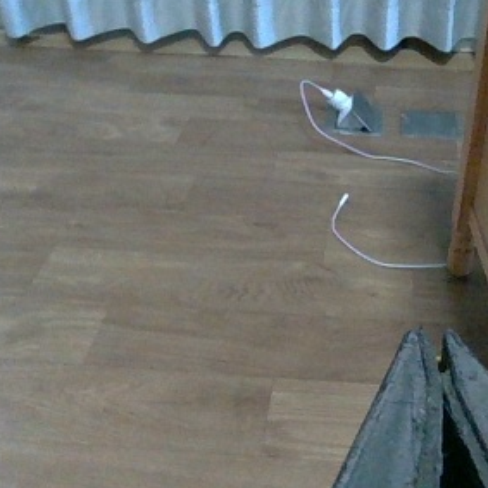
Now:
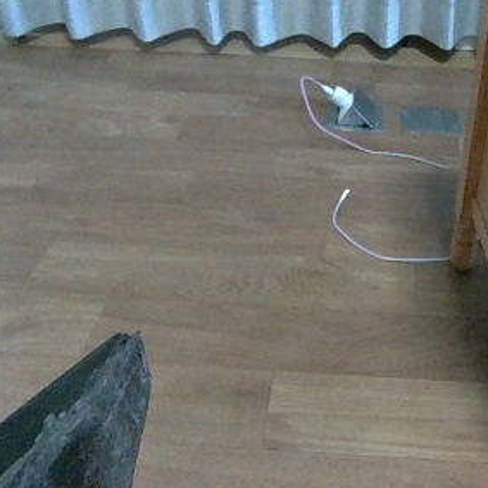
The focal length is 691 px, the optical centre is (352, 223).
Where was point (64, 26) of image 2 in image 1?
[65, 27]
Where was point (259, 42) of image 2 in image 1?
[259, 43]
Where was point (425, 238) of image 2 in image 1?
[422, 244]
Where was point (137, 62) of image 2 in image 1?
[137, 64]
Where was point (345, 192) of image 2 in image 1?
[344, 197]
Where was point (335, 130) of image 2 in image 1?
[334, 133]
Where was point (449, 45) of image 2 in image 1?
[448, 47]
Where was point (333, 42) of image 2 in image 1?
[332, 44]
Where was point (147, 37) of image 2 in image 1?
[147, 38]
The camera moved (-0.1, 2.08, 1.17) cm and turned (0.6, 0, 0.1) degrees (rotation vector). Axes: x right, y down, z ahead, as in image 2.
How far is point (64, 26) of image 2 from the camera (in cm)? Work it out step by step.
In image 1: (65, 27)
Lens distortion: small
Without the rotation = (65, 27) rotated by (-0.6, 0, -0.1) degrees = (65, 35)
Parallax in y = 35 − 26 = 9 px, too small to triangulate
Depth by eye ≈ 171.5 cm
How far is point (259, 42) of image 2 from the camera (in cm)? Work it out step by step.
In image 1: (259, 43)
Lens distortion: small
Without the rotation = (259, 43) rotated by (-0.6, 0, -0.1) degrees = (259, 51)
Parallax in y = 51 − 42 = 9 px, too small to triangulate
Depth by eye ≈ 168.1 cm
